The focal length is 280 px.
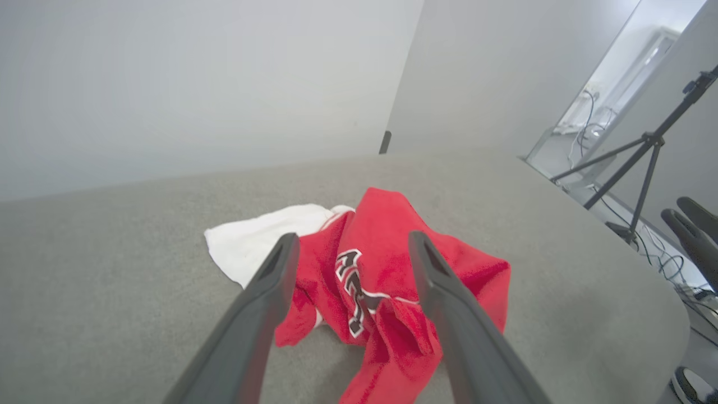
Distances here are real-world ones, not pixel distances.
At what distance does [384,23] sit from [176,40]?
0.378m

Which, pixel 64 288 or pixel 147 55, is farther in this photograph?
pixel 147 55

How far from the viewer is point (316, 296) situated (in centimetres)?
22.1

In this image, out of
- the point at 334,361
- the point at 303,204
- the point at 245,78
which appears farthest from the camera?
the point at 245,78

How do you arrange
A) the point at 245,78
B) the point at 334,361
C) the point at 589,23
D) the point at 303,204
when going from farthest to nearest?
the point at 589,23 → the point at 245,78 → the point at 303,204 → the point at 334,361

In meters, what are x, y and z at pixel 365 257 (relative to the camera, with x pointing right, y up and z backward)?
(0.007, -0.052, -0.224)

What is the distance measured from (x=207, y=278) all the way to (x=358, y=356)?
0.158 meters

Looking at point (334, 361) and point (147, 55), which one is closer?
point (334, 361)

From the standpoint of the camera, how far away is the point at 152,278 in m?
0.254

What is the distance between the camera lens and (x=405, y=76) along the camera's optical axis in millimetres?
754

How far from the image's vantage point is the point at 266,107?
562mm

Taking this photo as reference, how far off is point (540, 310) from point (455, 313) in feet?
1.066

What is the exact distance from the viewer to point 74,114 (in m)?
0.407

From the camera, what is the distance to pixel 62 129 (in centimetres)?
41.2

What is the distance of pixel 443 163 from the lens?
0.506m

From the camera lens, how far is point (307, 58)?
0.531 m

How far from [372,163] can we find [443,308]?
1.328 ft

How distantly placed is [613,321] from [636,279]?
0.116 metres

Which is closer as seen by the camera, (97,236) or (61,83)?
(97,236)

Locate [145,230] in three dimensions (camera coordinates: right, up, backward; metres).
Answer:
(-0.230, -0.041, -0.294)

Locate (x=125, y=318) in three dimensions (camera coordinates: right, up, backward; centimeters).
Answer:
(-19.4, -10.6, -22.2)

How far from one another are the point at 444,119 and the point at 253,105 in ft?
2.138

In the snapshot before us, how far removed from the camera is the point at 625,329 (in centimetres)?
32.0
